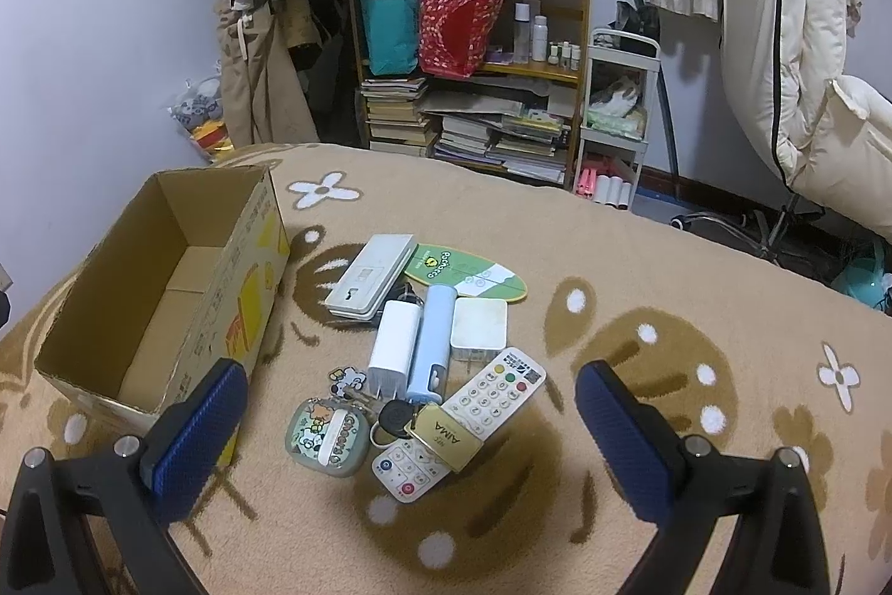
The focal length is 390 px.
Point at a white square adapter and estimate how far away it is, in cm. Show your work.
Location: (479, 327)
Endpoints: (452, 326), (506, 328)
Apparent span = sqrt((506 - 452)**2 + (328 - 326)**2) = 54 px
Physical span ~ 4.5 cm
Distance = focal length * physical span / apparent span = 390 * 4.5 / 54 = 32.5 cm
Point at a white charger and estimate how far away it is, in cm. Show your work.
Location: (391, 346)
Endpoints: (373, 346), (412, 354)
Apparent span = sqrt((412 - 373)**2 + (354 - 346)**2) = 40 px
Physical span ~ 2.9 cm
Distance = focal length * physical span / apparent span = 390 * 2.9 / 40 = 28.3 cm
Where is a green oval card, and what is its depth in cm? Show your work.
Location: (463, 270)
Endpoints: (410, 258), (526, 293)
Apparent span = sqrt((526 - 410)**2 + (293 - 258)**2) = 121 px
Physical span ~ 12.0 cm
Distance = focal length * physical span / apparent span = 390 * 12.0 / 121 = 38.7 cm
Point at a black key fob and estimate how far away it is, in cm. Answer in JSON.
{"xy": [396, 415], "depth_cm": 25.8}
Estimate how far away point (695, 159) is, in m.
1.061
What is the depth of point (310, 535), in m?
0.206
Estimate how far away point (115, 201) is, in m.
1.037
